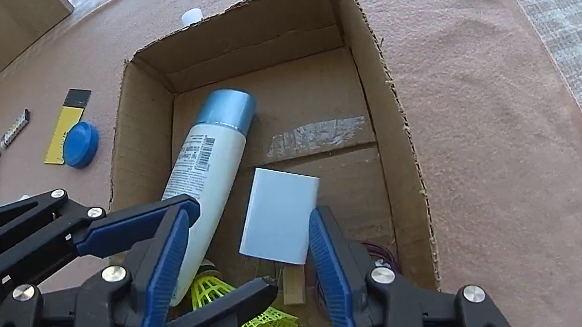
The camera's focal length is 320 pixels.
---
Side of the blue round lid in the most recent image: left.
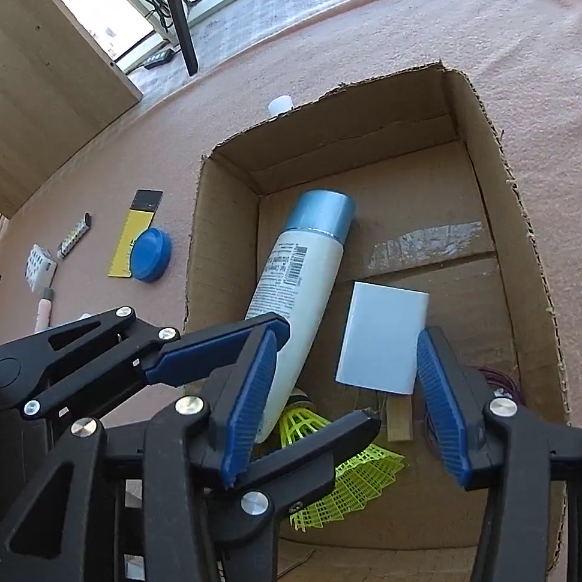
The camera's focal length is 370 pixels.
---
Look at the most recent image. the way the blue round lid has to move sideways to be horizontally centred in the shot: right.
